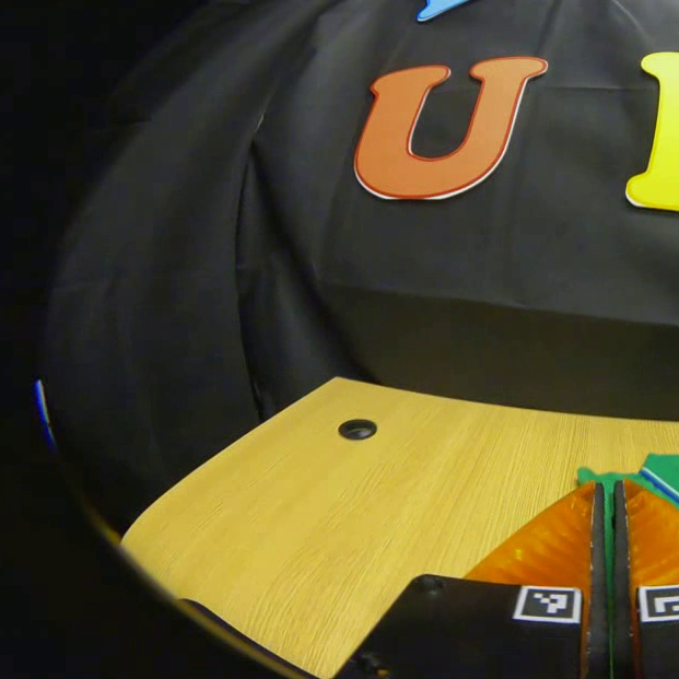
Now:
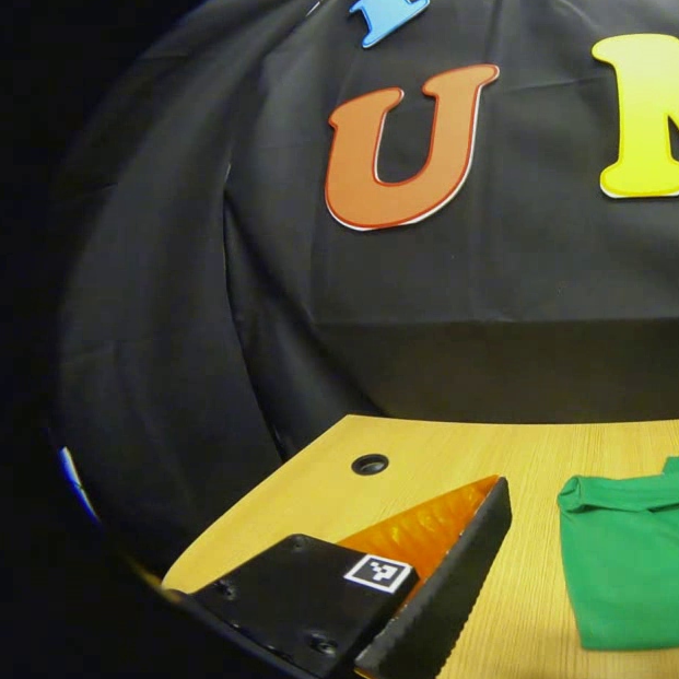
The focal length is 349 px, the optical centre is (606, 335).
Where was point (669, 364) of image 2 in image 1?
[658, 368]
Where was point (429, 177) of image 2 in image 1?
[462, 158]
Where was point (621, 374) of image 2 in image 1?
[612, 371]
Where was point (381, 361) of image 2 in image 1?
[381, 329]
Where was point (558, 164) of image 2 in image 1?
[588, 165]
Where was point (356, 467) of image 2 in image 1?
[343, 431]
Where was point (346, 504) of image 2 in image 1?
[331, 469]
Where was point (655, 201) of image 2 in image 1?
[674, 215]
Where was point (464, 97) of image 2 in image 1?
[509, 86]
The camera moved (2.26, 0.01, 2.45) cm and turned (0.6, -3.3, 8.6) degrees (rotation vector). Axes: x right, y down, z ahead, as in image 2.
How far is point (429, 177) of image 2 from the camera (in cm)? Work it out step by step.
In image 1: (462, 158)
Lens distortion: too large to triangulate
Estimated depth ≈ 34.8 cm
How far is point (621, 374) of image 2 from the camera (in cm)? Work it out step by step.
In image 1: (612, 371)
Lens distortion: small
Corrected for the turn = (612, 371) rotated by (-0.6, 3.3, -8.6) degrees = (638, 372)
Parallax in x = 638 - 621 = 17 px
Pixels from centre = 638 - 606 = 32 px
Depth = (focal length * move right - pixels from centre * move ahead) / parallax = (349 * 2.26 - 32 * 2.45) / 17 = (788.74 - 78.4) / 17 = 710.34 / 17 = 41.8 cm
